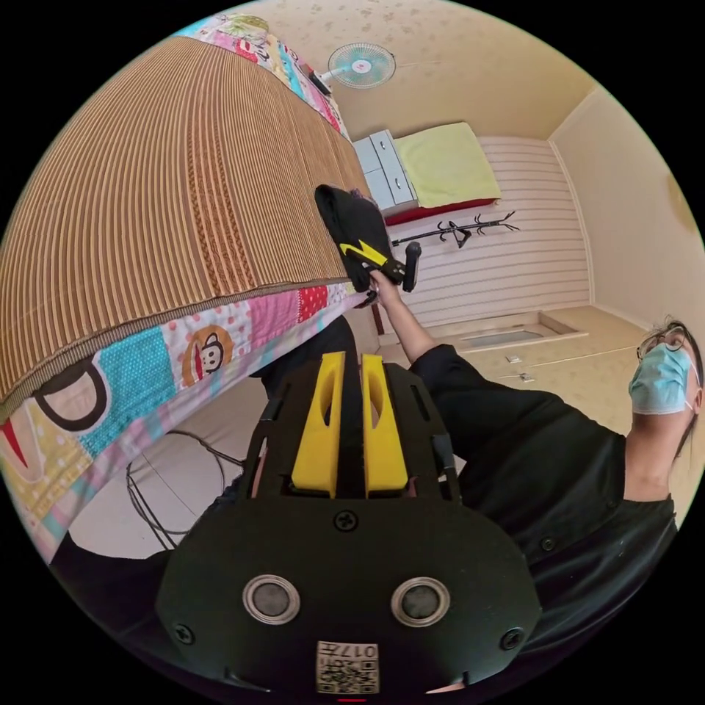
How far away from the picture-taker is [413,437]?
2.97 inches

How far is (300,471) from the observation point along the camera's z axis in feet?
0.208

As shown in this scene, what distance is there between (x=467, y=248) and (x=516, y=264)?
69.4 cm

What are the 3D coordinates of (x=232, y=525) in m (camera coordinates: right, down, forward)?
(-0.035, 0.046, 0.041)

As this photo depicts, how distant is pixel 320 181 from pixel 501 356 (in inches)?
71.72

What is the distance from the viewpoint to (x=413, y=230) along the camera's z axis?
228.2 centimetres

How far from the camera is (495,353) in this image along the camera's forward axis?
5.398ft

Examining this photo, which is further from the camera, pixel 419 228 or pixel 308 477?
pixel 419 228

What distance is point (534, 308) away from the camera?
6.994ft

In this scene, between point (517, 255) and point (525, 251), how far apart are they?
139 mm

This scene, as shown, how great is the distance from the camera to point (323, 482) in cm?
6.1

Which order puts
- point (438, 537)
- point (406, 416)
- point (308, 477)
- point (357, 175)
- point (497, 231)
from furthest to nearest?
point (497, 231) → point (357, 175) → point (406, 416) → point (308, 477) → point (438, 537)

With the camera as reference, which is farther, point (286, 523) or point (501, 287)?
point (501, 287)

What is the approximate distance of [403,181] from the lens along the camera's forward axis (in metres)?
1.668

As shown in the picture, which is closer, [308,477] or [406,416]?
[308,477]

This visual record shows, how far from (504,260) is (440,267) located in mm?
873

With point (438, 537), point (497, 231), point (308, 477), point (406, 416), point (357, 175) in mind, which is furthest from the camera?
point (497, 231)

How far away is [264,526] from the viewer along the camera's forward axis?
42 mm

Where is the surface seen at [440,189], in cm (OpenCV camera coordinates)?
(94.7, -188.3, 171.2)

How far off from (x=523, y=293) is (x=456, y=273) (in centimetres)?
97.8

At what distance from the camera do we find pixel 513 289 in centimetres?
215.0

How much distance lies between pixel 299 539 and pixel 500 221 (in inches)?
120.19

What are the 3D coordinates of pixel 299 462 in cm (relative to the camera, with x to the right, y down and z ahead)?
(-2.0, 3.6, 6.6)
